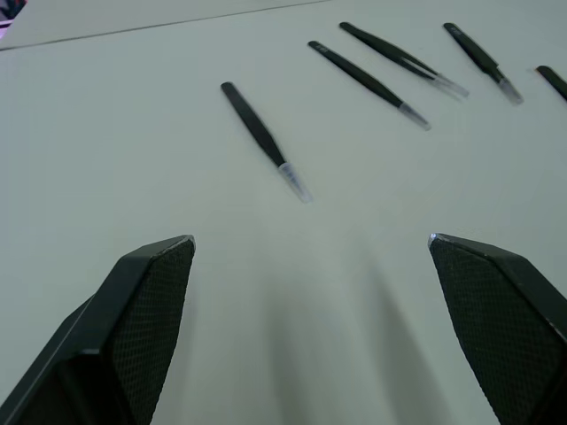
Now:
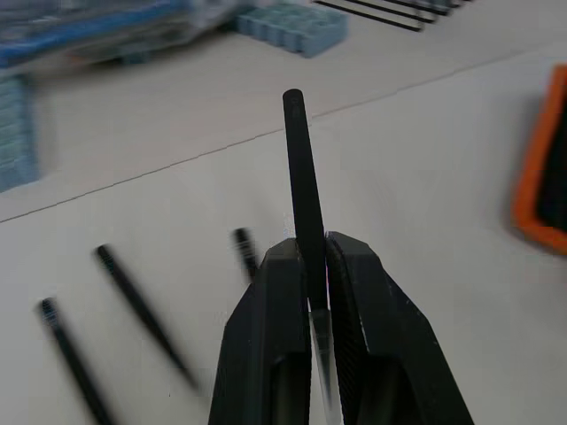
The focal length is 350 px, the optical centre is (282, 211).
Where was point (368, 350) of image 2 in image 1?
on the gripper
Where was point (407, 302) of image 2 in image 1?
on the gripper
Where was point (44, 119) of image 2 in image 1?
out of view
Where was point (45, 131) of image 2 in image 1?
out of view
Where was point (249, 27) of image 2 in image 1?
out of view
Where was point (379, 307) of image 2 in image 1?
on the gripper
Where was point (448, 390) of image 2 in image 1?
on the gripper
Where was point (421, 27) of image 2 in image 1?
out of view
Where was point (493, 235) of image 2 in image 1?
out of view
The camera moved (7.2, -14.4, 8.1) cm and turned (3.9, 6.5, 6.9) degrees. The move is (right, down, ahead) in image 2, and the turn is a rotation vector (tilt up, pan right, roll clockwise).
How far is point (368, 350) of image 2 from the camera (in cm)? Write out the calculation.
In image 1: it moves with the camera, so can't triangulate
Depth: about 5.9 cm
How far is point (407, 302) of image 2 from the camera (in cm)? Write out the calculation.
In image 1: it moves with the camera, so can't triangulate
Depth: about 6.8 cm
